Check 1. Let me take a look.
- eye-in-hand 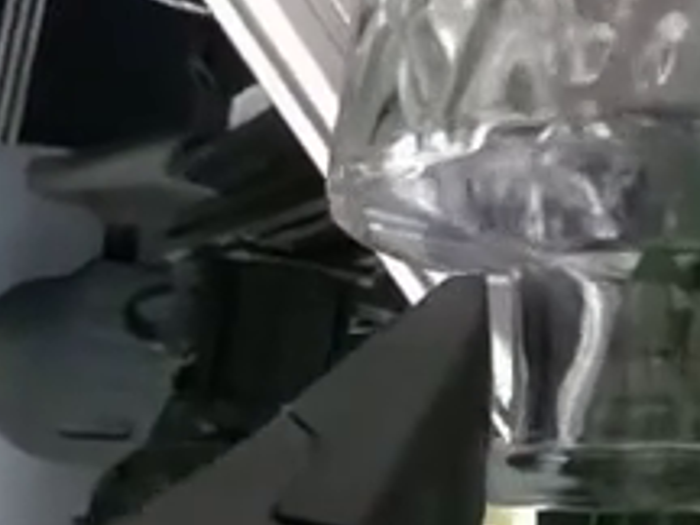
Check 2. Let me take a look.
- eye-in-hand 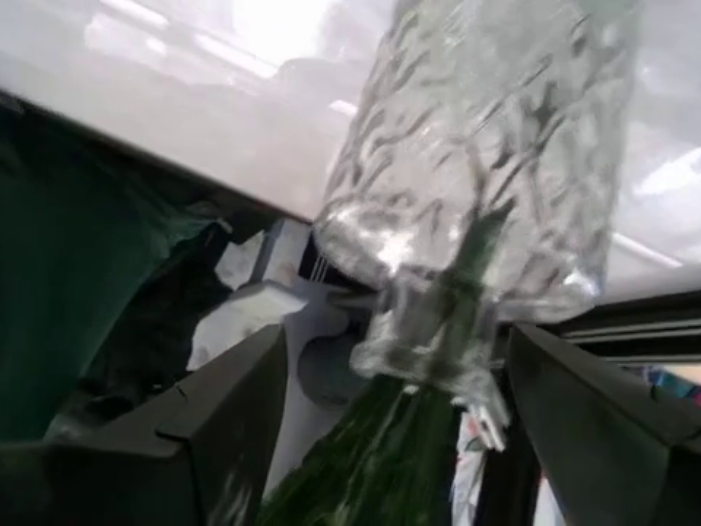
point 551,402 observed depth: 9 centimeters
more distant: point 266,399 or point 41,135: point 41,135
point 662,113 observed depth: 15 centimeters
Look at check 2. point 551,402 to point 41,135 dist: 36 centimeters
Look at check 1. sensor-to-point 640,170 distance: 9 centimeters
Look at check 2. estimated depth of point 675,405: 7 centimeters
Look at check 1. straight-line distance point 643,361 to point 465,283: 2 centimeters
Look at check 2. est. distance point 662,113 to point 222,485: 16 centimeters
